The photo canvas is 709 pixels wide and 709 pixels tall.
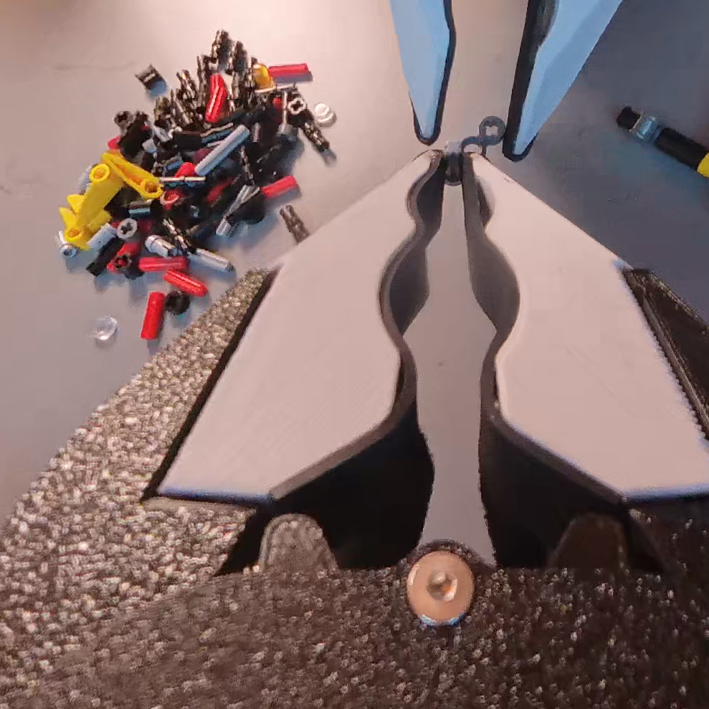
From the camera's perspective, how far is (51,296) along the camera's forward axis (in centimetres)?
22.7

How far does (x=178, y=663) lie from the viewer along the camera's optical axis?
0.057m

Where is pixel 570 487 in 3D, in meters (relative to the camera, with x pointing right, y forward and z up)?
(0.025, 0.068, -0.015)

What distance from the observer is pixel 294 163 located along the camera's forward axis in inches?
8.33

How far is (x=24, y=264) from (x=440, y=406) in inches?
6.42

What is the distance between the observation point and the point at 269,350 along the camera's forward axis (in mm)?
87

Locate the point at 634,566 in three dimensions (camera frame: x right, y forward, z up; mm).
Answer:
(30, 63, -22)

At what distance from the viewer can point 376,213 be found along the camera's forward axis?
0.357ft

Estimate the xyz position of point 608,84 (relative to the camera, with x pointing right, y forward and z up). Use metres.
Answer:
(0.091, 0.181, 0.096)

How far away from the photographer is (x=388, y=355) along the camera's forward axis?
83 millimetres

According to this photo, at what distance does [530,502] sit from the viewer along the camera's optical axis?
76 millimetres

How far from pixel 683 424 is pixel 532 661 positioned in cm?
3.4

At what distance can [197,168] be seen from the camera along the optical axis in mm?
209

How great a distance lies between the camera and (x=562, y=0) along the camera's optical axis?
0.387ft
